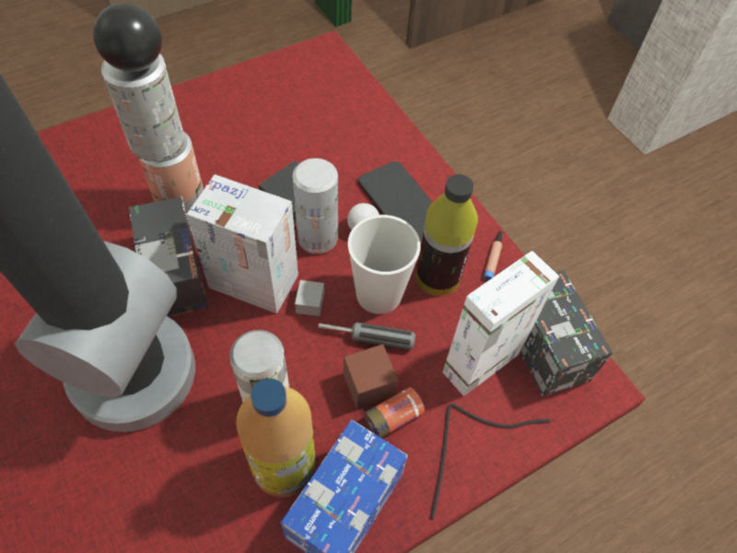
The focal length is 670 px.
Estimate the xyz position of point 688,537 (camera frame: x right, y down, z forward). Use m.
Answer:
(0.764, 0.623, 1.600)

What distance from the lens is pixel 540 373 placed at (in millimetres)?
782

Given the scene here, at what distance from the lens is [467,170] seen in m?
2.198

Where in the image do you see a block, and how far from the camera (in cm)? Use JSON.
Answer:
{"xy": [369, 376], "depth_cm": 74.6}

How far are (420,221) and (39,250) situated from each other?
1.693 ft

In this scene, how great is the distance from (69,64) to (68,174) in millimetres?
1694

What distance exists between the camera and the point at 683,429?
1745 millimetres

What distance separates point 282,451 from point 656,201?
6.218 feet

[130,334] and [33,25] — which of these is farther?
[33,25]

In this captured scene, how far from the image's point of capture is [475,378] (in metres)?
0.760

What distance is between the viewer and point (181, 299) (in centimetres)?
80.7

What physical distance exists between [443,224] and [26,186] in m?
0.425

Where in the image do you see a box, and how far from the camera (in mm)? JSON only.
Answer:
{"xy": [345, 493], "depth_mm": 651}

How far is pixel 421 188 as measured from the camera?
3.112 ft

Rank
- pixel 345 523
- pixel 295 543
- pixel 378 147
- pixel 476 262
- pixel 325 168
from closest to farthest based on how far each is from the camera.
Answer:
1. pixel 345 523
2. pixel 295 543
3. pixel 325 168
4. pixel 476 262
5. pixel 378 147

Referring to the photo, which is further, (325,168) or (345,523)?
(325,168)

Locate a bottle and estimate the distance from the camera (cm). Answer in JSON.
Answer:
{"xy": [447, 238], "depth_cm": 75.7}

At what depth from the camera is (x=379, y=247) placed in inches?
32.57

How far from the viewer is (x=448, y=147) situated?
7.381ft

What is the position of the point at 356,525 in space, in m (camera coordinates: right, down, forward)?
(-0.012, 0.236, 0.635)
